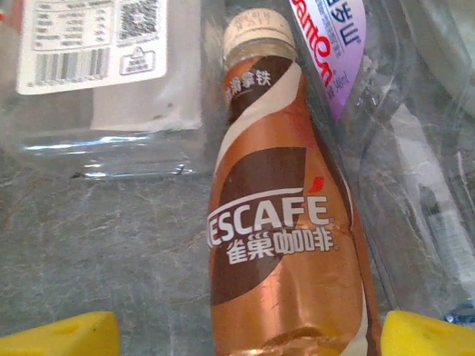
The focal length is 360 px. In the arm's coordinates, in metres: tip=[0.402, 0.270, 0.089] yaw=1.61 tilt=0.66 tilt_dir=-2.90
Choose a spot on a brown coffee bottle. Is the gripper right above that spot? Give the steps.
Brown coffee bottle: at (286, 252)
Where the gripper would land: (256, 321)
Gap right in the image ≈ 0.009 m
Gap up in the image ≈ 0.020 m
Image right, in the arm's axes = (cos(yaw), sin(yaw)) = (cos(1.61), sin(1.61)) = (-0.039, 0.999)
Image up, in the arm's axes = (-sin(yaw), cos(yaw)) = (-0.999, -0.039)
Move = gap right × image right + gap up × image up = 0.009 × (-0.039, 0.999) + 0.020 × (-0.999, -0.039) = (-0.020, 0.008) m
Target = tip + move = (0.402, 0.270) + (-0.020, 0.008) = (0.382, 0.278) m
Distance to move = √((-0.020)² + 0.008²) = 0.022 m
Lined up (within 0.02 m)? 0.022 ≥ 0.02, so no
